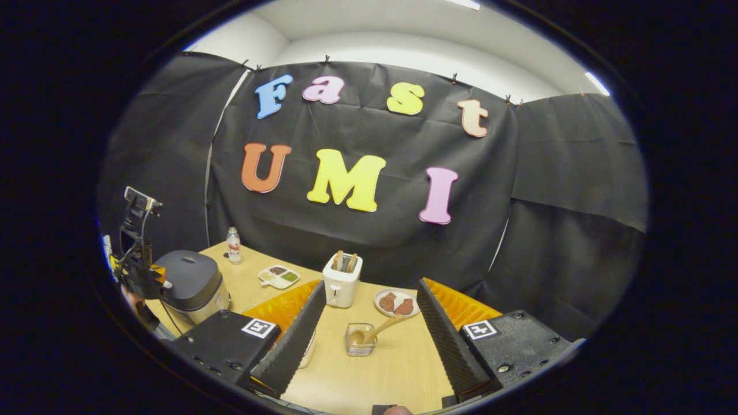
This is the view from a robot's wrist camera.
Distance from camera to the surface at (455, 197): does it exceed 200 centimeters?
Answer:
no
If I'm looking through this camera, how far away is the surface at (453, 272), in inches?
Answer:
Around 36.0 inches.
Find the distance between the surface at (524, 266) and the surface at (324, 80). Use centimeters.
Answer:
Estimated: 160.6 centimeters.
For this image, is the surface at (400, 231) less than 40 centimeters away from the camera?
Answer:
no
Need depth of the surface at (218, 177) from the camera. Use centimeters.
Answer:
Close to 84.3 centimeters.
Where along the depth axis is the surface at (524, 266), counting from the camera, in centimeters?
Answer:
Around 64.5 centimeters.
